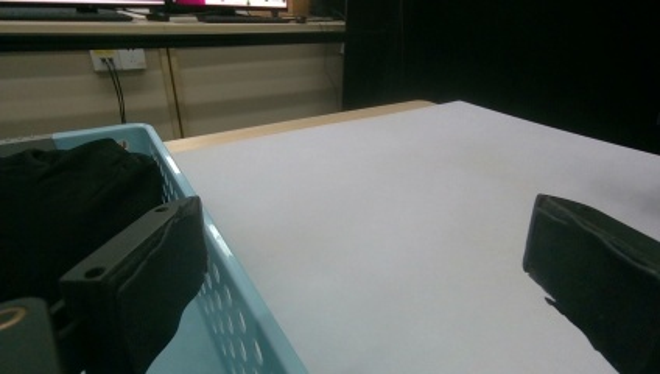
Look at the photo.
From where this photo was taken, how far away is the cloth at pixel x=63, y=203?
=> About 0.179 metres.
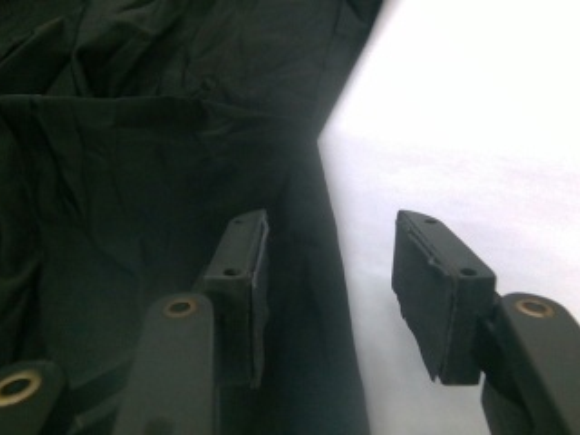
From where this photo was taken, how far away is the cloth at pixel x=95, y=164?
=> About 0.179 metres.
